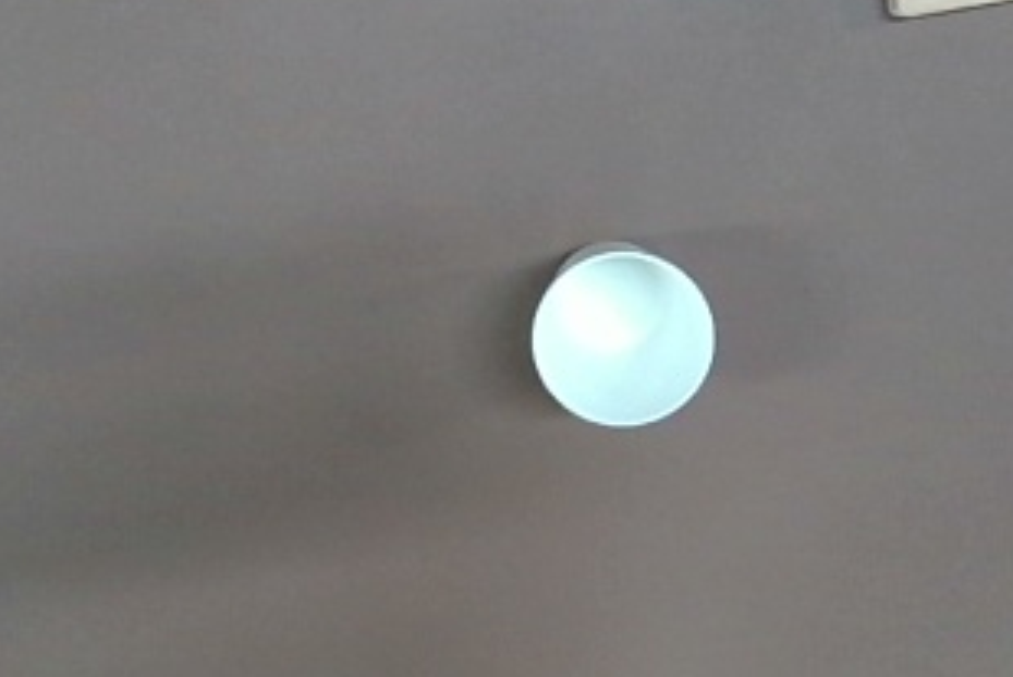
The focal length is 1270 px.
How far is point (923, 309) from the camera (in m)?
0.613
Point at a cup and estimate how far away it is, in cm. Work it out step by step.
Pixel: (622, 331)
Endpoints: (541, 298), (704, 380)
Size in pixels = sqrt((704 - 541)^2 + (380 - 298)^2) = 182 px
Real size ≈ 7.9 cm
Distance = focal length * real size / size in pixels = 1270 * 7.9 / 182 = 55.1 cm
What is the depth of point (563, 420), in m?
0.631
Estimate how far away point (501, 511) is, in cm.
64.5
